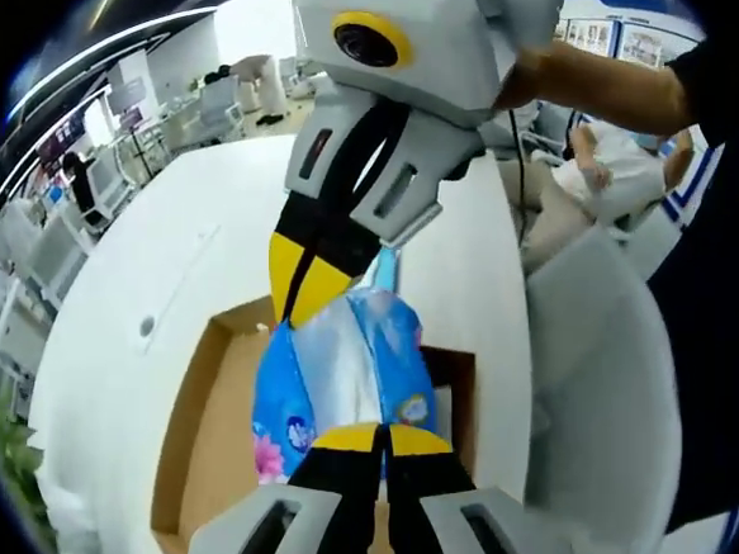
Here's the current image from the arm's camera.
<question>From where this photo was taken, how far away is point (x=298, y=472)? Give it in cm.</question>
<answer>I'd say 6.1 cm.</answer>
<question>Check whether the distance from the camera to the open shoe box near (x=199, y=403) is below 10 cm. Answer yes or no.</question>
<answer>No.</answer>
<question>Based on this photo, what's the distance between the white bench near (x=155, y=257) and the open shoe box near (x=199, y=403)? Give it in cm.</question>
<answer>My estimate is 39.1 cm.</answer>
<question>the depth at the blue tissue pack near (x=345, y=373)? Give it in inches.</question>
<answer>4.8 in.</answer>
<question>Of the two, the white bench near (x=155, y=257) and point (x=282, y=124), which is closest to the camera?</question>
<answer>That would be the white bench near (x=155, y=257).</answer>
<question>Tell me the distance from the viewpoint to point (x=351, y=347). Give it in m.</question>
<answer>About 0.127 m.</answer>
